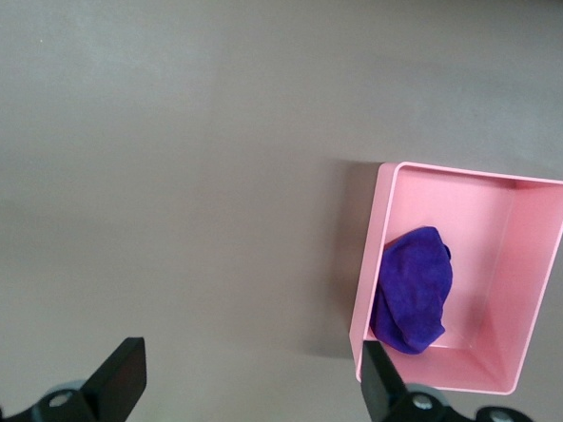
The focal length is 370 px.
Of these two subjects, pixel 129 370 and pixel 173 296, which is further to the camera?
pixel 173 296

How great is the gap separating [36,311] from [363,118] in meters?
0.608

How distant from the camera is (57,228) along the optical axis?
570mm

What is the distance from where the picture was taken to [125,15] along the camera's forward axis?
0.507 meters

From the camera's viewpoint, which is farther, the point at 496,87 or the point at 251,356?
the point at 251,356

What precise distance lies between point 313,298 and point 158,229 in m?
0.272

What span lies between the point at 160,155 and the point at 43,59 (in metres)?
0.206

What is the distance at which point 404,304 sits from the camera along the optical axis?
0.583 m

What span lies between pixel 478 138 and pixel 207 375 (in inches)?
23.13

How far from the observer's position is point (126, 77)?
0.524m

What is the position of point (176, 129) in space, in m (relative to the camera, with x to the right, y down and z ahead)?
(-0.154, -0.119, 0.540)

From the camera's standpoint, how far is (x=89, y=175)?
0.553 meters

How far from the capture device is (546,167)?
22.29 inches

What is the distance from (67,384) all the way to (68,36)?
56.3 centimetres

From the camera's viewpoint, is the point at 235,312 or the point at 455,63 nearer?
the point at 455,63

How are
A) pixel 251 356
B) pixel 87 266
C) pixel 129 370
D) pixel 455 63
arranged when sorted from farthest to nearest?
pixel 251 356
pixel 87 266
pixel 455 63
pixel 129 370

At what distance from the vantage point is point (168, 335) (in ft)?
2.013

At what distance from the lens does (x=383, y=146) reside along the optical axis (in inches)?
21.80

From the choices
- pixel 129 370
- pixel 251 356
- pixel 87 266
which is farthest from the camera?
pixel 251 356

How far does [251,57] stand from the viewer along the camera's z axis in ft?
1.713

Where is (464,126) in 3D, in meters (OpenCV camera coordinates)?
(0.275, -0.126, 0.550)

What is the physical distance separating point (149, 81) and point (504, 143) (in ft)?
1.755

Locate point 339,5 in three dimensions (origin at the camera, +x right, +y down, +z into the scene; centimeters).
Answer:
(8.0, -28.6, 51.1)
